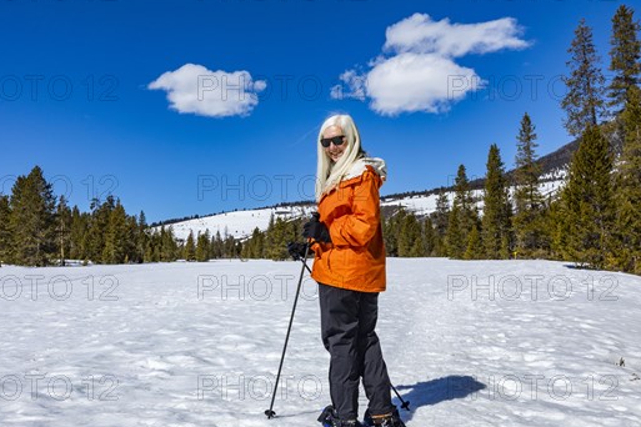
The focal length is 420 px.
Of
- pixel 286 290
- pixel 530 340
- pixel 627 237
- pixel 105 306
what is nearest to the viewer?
pixel 530 340

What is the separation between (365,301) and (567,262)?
27.8m

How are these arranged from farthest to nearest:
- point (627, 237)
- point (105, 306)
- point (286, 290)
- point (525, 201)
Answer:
point (525, 201), point (627, 237), point (286, 290), point (105, 306)

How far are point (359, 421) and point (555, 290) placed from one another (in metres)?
11.4

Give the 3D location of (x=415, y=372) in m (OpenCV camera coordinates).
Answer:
(1.28, 2.15, 5.60)

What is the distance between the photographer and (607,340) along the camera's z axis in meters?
7.26

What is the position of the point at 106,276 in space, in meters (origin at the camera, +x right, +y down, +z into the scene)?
(-11.31, 3.35, 22.07)

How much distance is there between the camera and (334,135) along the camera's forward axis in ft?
12.1

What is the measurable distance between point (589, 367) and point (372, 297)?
13.4 feet

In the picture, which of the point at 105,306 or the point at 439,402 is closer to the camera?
the point at 439,402

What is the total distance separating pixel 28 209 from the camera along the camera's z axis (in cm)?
4591

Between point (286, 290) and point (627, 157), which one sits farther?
point (627, 157)

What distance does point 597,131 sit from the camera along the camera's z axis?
82.2ft

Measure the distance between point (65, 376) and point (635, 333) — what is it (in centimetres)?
948

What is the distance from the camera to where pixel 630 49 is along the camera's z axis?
99.2ft

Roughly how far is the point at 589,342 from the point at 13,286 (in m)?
18.2

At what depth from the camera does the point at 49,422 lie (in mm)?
3555

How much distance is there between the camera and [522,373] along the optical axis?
556 centimetres

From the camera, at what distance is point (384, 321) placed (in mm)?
9117

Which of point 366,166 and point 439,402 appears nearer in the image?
point 366,166

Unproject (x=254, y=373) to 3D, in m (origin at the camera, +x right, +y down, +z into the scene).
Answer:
(-0.85, 2.07, 5.35)

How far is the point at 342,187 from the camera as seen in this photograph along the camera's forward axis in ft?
11.5

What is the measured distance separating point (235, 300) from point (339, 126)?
944 centimetres
